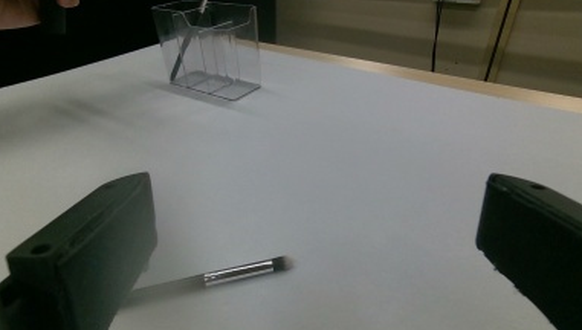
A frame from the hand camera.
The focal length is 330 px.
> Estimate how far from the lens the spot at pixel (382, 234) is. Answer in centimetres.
Around 22.3 centimetres
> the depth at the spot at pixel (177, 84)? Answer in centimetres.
Around 45.1 centimetres
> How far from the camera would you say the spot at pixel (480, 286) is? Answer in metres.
Around 0.188 metres
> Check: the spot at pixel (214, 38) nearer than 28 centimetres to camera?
No
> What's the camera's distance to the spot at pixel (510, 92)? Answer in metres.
Around 0.446 metres
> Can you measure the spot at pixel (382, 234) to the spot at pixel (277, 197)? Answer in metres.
Around 0.082 metres
